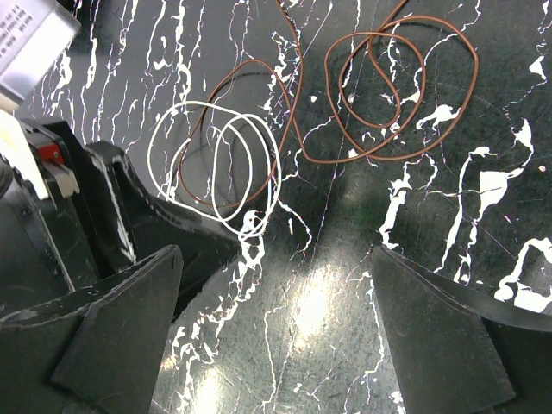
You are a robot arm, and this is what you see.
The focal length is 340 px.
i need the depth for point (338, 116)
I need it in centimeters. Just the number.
22.1
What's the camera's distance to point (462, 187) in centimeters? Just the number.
18.5
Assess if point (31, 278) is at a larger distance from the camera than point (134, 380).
yes
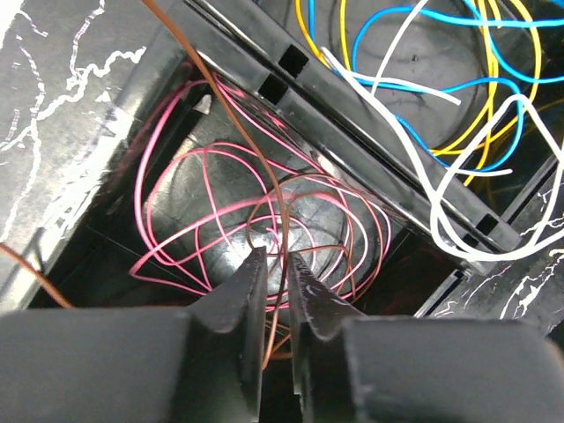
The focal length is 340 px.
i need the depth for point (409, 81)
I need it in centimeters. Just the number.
18.1
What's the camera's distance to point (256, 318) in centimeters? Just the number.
8.2
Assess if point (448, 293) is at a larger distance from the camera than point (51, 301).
yes
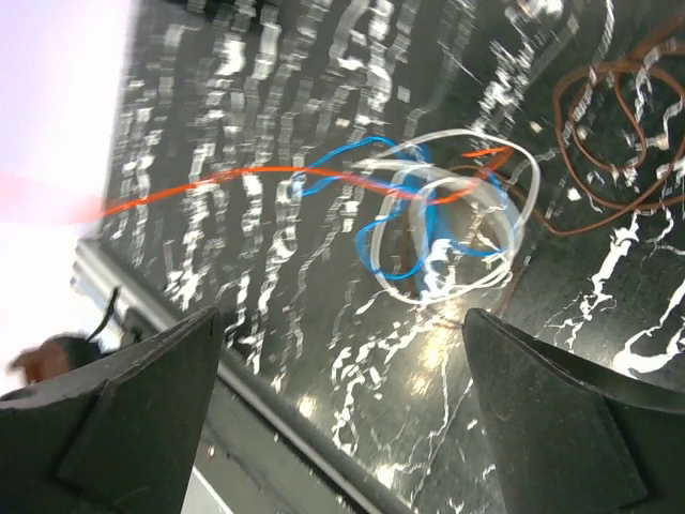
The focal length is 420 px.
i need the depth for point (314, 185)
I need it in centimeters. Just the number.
37.2
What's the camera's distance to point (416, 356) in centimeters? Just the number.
31.6
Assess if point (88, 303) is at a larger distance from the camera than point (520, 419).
yes
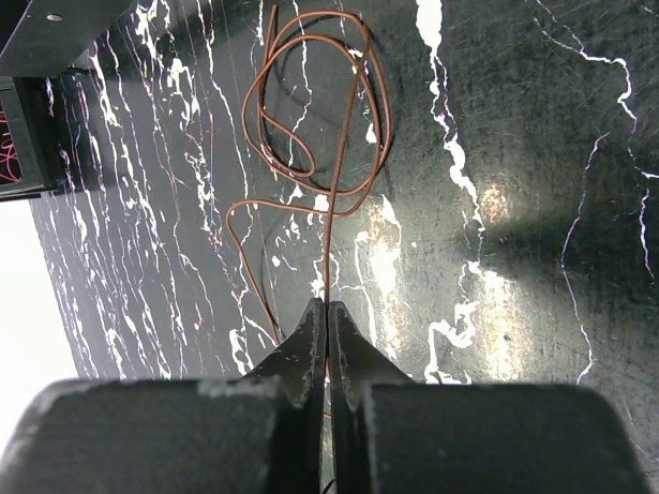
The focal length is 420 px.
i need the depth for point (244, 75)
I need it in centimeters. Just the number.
23.5
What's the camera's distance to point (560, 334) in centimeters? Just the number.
14.9
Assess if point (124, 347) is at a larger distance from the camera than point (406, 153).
yes
